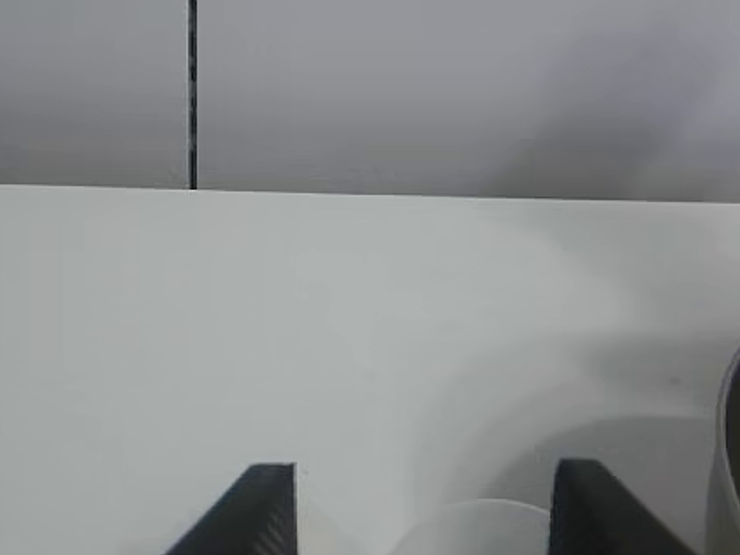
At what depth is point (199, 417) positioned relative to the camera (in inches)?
14.52

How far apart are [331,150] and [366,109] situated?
1.42 inches

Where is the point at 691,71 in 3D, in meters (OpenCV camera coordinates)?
(0.207, -0.133, 0.580)

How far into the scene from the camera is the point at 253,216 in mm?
474

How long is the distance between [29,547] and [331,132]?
333 millimetres

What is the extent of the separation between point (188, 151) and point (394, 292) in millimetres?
201

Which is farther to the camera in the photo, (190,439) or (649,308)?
(649,308)

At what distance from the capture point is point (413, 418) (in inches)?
14.97

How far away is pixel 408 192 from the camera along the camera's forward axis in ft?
2.023

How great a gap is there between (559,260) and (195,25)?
0.242 meters

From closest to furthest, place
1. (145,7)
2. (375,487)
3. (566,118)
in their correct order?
(375,487), (145,7), (566,118)

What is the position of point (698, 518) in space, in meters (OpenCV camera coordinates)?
(0.132, 0.097, 0.355)

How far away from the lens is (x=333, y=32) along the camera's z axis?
53.4 cm

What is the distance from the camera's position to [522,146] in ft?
1.977

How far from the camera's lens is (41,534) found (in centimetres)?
32.2

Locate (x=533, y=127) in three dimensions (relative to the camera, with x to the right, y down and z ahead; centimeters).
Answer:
(10.7, -9.9, 59.4)

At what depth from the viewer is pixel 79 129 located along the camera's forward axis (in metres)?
0.557

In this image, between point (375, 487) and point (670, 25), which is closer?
point (375, 487)

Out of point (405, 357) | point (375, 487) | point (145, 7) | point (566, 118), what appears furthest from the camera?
point (566, 118)

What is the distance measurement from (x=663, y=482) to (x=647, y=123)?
30.7 centimetres

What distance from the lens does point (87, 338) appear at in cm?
39.5

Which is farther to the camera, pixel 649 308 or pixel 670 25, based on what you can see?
pixel 670 25

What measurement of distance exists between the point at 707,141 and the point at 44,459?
47.4 cm
